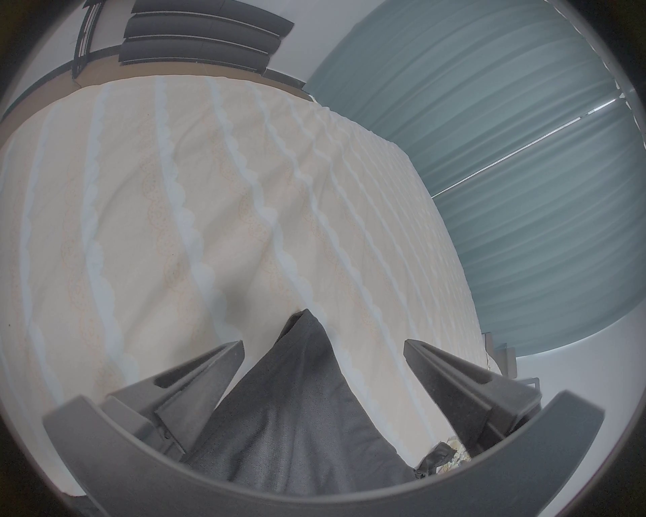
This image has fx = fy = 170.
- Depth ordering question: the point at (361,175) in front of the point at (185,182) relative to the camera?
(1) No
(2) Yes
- (1) No
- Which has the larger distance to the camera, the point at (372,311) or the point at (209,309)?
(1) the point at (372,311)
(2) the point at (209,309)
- (1) the point at (372,311)
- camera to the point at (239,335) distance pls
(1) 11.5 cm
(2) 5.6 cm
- (1) 11.5 cm
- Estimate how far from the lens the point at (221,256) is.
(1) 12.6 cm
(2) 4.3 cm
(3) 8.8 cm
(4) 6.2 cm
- (1) 12.6 cm
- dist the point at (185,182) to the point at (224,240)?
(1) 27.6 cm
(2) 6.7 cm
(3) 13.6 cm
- (2) 6.7 cm
